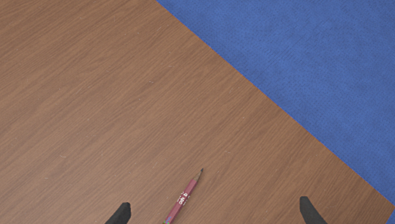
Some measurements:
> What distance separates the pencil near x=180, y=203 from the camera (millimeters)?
Close to 410 millimeters.
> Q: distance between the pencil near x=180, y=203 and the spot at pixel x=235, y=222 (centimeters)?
Straight line: 7.9 centimeters.
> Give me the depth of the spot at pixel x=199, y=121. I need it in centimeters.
Depth: 46.1 centimeters.
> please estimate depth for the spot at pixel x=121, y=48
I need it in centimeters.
50.0 centimeters, roughly.
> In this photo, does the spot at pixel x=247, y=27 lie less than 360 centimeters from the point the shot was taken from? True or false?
True
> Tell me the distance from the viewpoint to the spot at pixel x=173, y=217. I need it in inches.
It's roughly 15.9 inches from the lens.
